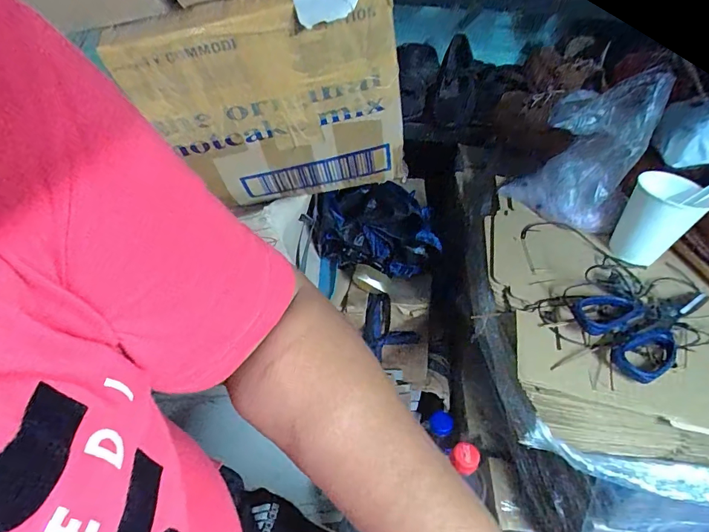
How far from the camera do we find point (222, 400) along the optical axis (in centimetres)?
42.2

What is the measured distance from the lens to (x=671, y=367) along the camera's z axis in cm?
36.7

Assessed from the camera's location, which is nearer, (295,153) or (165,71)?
(165,71)

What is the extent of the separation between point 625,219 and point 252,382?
1.467ft

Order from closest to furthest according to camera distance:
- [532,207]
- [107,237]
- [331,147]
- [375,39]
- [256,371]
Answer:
[107,237] < [256,371] < [375,39] < [331,147] < [532,207]

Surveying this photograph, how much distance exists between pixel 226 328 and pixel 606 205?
1.500 feet

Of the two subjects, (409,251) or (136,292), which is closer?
(136,292)

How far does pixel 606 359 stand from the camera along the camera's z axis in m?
0.373

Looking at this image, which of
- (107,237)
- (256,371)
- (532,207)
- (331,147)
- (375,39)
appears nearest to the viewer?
(107,237)

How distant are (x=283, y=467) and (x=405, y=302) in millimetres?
238

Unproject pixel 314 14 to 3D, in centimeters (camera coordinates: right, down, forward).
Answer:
(-3.0, -18.4, 30.8)

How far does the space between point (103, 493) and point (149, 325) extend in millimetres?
74

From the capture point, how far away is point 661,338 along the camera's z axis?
383 mm

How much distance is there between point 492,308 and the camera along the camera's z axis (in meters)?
0.434

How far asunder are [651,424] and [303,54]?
41.4 cm

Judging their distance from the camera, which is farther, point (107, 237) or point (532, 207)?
point (532, 207)

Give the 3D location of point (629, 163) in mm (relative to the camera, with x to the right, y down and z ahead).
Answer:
(294, -110, 451)

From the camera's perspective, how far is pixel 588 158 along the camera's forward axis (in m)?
0.496

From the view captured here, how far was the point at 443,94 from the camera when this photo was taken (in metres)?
0.857

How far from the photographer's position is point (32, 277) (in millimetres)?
136

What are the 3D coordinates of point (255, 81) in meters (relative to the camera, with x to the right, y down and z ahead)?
(-0.084, -0.155, 0.355)

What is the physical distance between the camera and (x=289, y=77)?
1.174ft

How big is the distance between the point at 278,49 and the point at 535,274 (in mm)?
329
